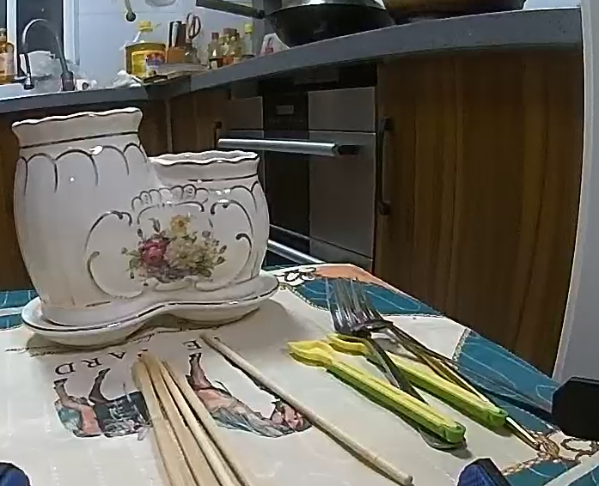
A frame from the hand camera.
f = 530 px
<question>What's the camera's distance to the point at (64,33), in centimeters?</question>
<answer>About 202.2 centimeters.</answer>
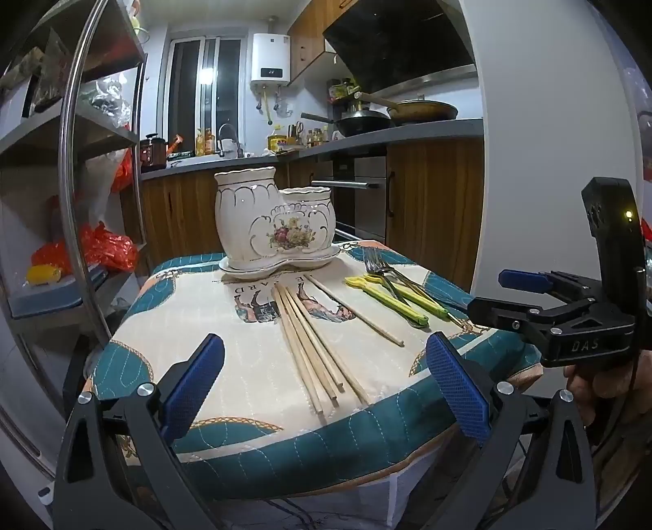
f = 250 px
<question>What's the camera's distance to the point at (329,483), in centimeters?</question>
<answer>About 11.9 centimeters.</answer>
